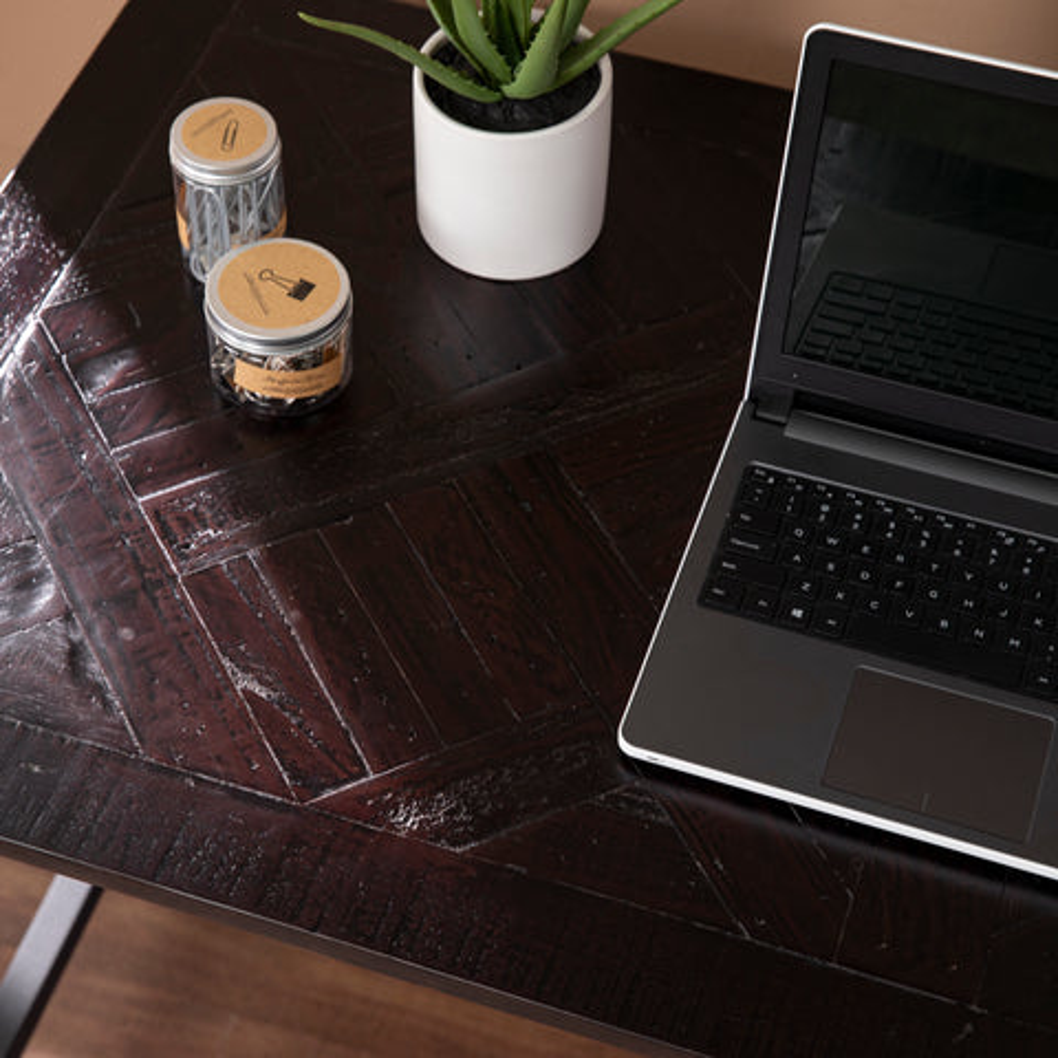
Prompt: The cork lid near (276,292) — depth? Measure in m. Round it.
Response: 1.3

Prompt: The laptop touchpad near (940,754) — depth? Measure in m. Round it.
Response: 1.2

Prompt: The white ceramic planter near (512,186) — depth? Measure in m. Round it.
Response: 1.4

Prompt: The spacebar key near (933,651) — depth? Measure in m. Round it.
Response: 1.3

Prompt: The glass jar near (225,179) — depth? Measure in m. Round it.
Response: 1.4

